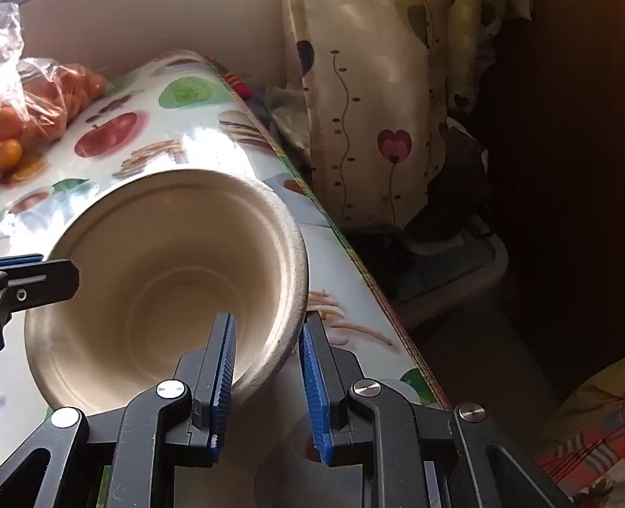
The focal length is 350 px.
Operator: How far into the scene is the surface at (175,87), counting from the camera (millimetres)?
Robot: approx. 362mm
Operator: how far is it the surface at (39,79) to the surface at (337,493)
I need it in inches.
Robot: approx. 20.0in
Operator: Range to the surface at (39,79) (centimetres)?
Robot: approx. 29.7cm
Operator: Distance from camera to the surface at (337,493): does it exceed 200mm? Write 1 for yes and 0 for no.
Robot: 0
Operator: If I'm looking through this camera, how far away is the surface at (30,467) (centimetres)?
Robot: approx. 4.4cm
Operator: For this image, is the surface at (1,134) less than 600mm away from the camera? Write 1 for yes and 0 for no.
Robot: 1
